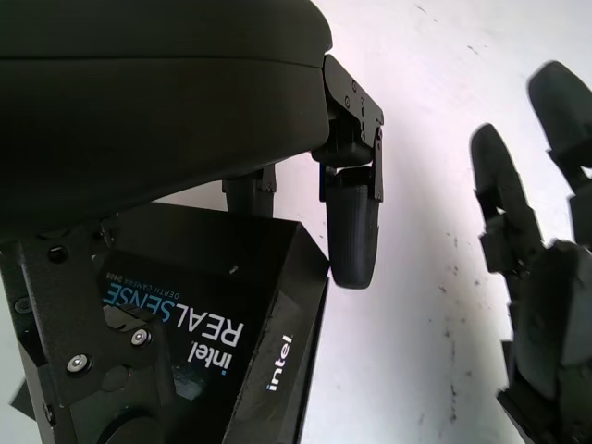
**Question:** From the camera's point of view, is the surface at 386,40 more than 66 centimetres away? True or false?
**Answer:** False

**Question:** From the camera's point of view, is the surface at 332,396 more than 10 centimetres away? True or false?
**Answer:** True

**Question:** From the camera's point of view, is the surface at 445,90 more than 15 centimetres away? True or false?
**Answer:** True

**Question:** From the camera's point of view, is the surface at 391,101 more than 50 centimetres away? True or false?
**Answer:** False

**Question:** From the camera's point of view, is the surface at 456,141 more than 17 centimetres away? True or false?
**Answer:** True

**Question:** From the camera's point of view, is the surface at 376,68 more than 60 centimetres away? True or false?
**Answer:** False

